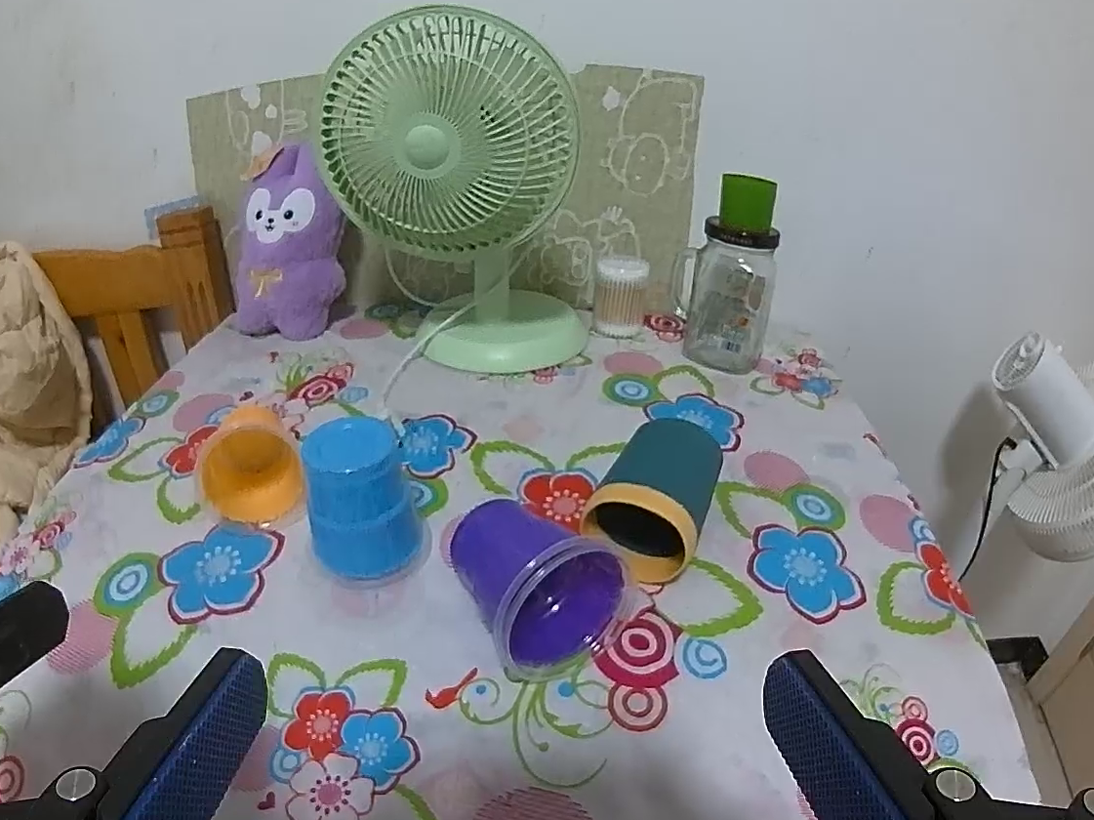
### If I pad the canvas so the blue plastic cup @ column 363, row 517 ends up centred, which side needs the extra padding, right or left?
Left

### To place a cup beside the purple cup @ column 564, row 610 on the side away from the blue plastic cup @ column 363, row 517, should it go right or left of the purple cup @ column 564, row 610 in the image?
Right

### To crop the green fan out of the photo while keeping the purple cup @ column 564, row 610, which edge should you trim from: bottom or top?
Top

